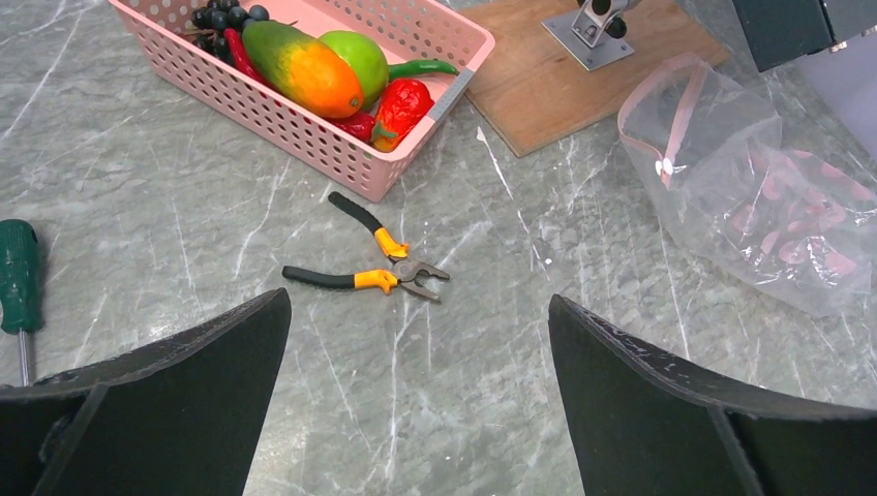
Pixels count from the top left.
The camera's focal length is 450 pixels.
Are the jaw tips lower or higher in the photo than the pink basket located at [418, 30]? In the photo, the jaw tips appear lower than the pink basket located at [418, 30].
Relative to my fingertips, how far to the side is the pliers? It comes to 45 mm to the left.
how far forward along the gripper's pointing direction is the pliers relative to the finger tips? I'd say 143 mm.
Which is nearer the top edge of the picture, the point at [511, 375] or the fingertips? The fingertips are closer to the top edge than the point at [511, 375].
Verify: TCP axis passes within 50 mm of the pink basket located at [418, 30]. No
